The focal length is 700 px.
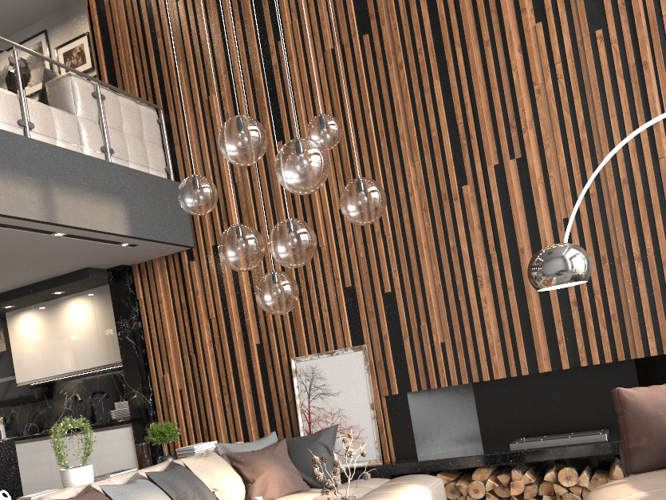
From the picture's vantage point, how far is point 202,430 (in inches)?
253

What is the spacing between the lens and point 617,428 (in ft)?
17.6

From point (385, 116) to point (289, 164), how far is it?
309 centimetres

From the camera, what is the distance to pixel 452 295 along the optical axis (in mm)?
5550

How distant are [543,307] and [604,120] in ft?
4.52

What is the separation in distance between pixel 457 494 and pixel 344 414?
114 cm

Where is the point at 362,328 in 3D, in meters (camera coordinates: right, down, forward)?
(0.25, 0.66, 5.83)

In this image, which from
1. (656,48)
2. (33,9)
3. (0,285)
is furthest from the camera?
(33,9)

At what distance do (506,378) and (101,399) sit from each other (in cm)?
448

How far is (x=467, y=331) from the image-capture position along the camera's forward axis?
547cm

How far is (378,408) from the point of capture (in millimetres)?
5698

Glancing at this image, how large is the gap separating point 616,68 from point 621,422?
101 inches

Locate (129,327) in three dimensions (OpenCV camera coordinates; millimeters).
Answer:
(-1976, 748, 6714)

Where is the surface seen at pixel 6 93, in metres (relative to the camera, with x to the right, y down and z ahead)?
(-2.30, -1.09, 5.13)

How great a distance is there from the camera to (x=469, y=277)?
5497 millimetres

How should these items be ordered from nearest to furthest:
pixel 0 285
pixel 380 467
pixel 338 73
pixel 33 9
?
pixel 380 467 < pixel 338 73 < pixel 0 285 < pixel 33 9

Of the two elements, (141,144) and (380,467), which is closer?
(380,467)

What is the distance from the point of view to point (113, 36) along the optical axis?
724 cm

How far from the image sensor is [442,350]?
5548mm

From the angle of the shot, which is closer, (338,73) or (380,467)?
(380,467)

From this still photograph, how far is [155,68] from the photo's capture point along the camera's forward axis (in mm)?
6998

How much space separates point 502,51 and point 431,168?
0.97 meters

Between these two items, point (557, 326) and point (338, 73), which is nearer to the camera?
point (557, 326)
